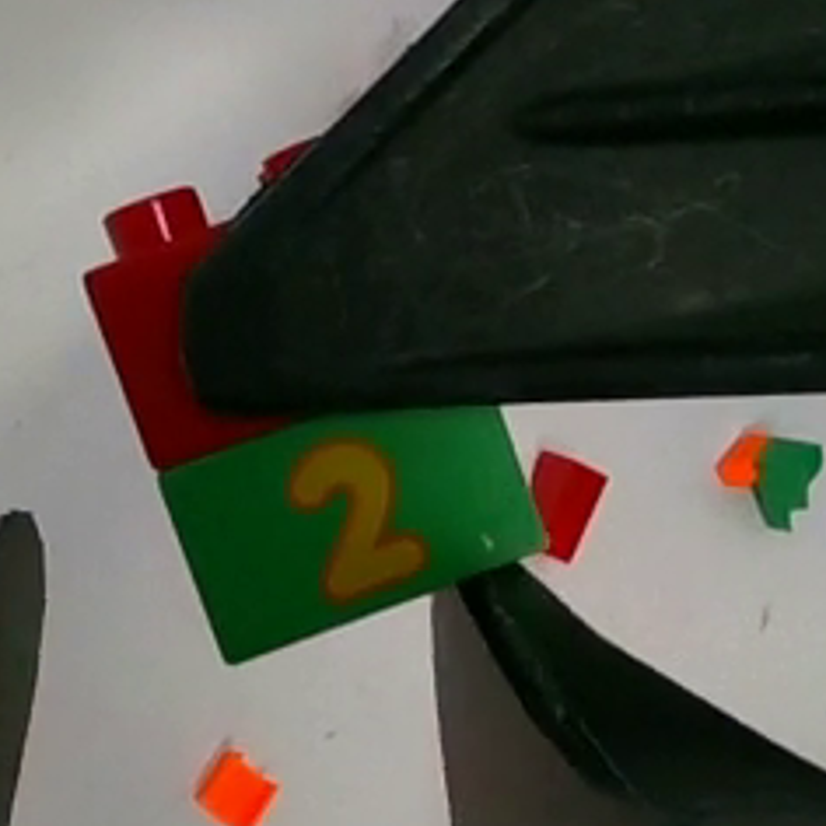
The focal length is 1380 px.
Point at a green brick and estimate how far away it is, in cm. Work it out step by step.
Position in the image: (271, 516)
Edge pixels: (194, 570), (513, 454)
Size in the image = √((513 - 194)² + (570 - 454)²) = 339 px
Actual size ≈ 3.1 cm
Depth = focal length × actual size / size in the image = 1380 × 3.1 / 339 = 12.6 cm
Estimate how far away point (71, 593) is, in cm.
36.4
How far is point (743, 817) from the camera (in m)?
0.07
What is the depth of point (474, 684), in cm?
11.4
